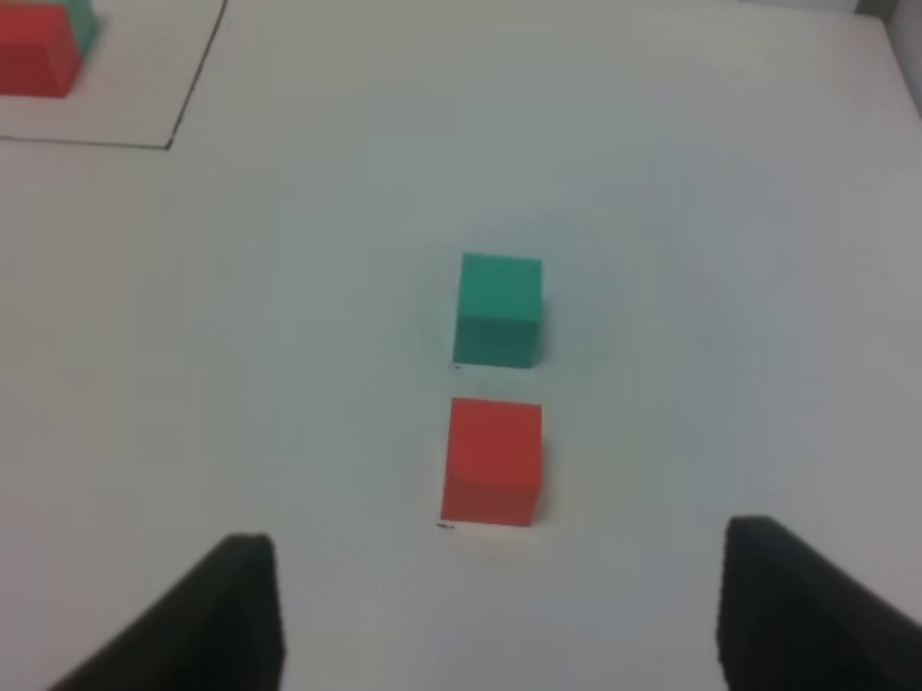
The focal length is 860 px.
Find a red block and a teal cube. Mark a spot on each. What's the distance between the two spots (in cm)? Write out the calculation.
Red block: at (494, 435), depth ≈ 37.2 cm
Teal cube: at (497, 327), depth ≈ 41.7 cm
Offset across the image ≈ 4.8 cm
Depth offset = 41.7 - 37.2 = 4.5 cm
Distance = √(offset across the image² + depth offset²) = √(4.8² + 4.5²) = 6.6 cm
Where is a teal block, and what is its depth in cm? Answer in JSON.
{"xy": [84, 25], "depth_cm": 56.9}
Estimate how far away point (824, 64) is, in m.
0.642
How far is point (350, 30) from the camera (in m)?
0.623
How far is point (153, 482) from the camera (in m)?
0.388
